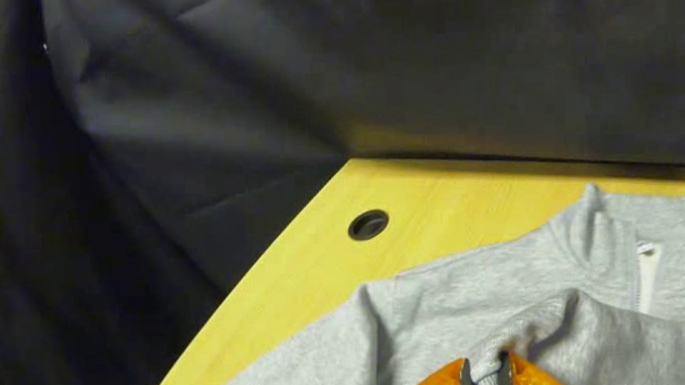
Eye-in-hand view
Prompt: Compute the depth of point x=565, y=6 in camera coordinates.
Response: It's about 25.8 cm away.

Prompt: What's the z-distance of point x=400, y=286 from the camera?
Response: 35.9 cm or so.

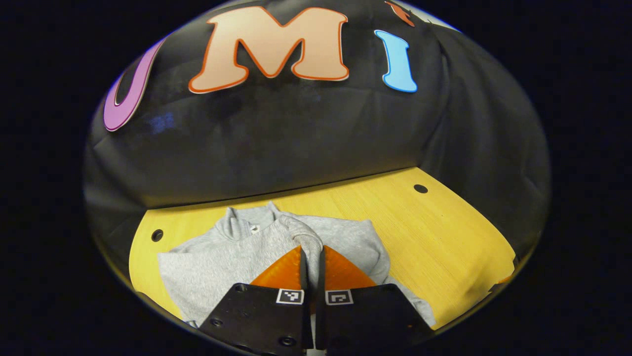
Prompt: Compute the depth of point x=372, y=178 in camera coordinates.
Response: It's about 50.0 cm away.

Prompt: What's the z-distance of point x=217, y=184 from the camera?
Response: 34.6 cm or so.

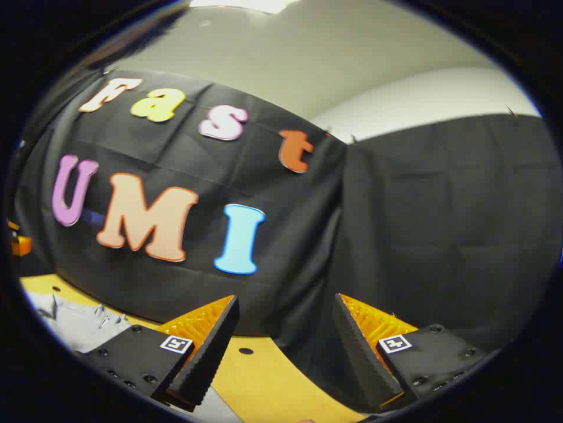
Prompt: Compute the depth of point x=293, y=309 in camera coordinates.
Response: It's about 76.3 cm away.

Prompt: What's the z-distance of point x=211, y=326 from the camera?
Response: 8.3 cm or so.

